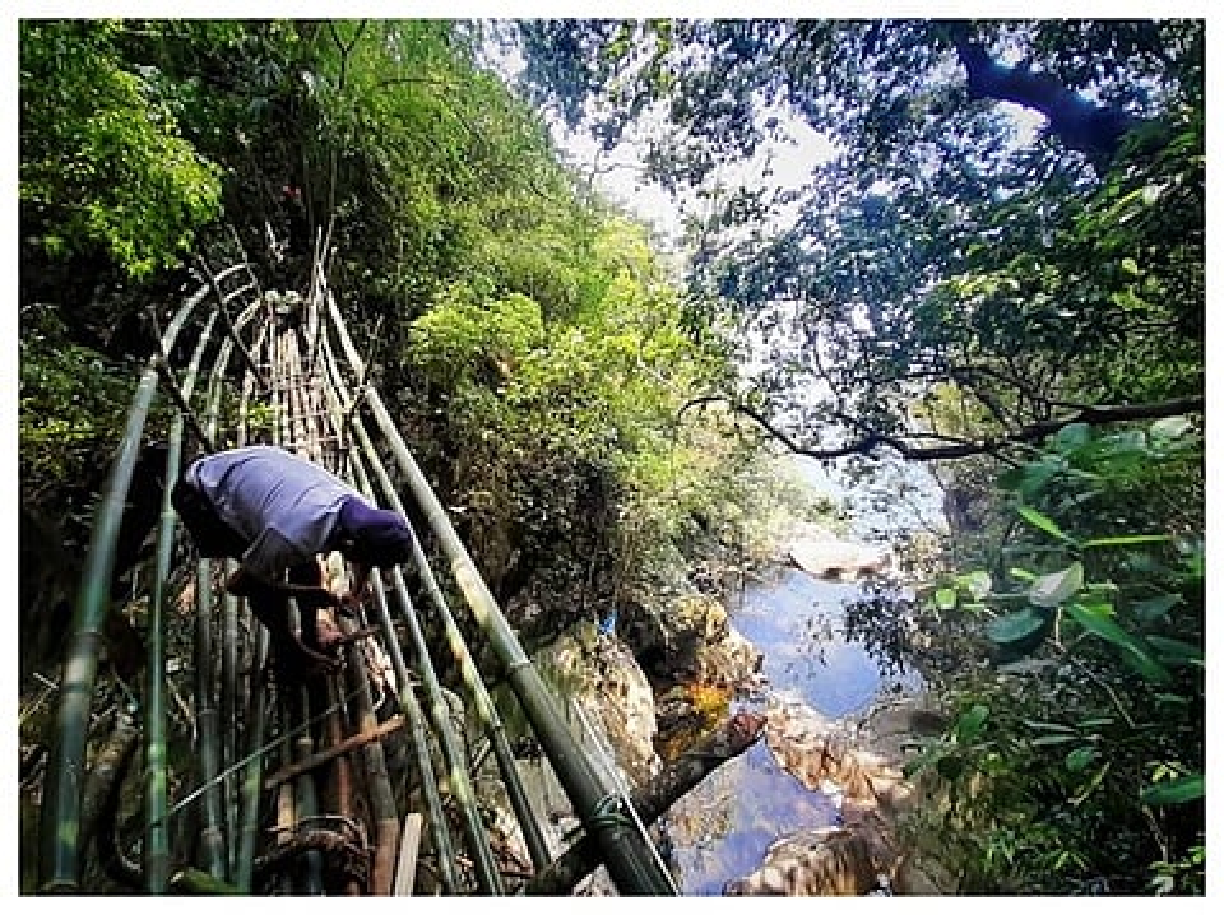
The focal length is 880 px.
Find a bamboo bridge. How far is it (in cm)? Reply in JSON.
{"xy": [335, 732], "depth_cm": 312.3}
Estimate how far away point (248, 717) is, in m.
3.154
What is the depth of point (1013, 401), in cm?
424.7
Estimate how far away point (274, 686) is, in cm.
328.0
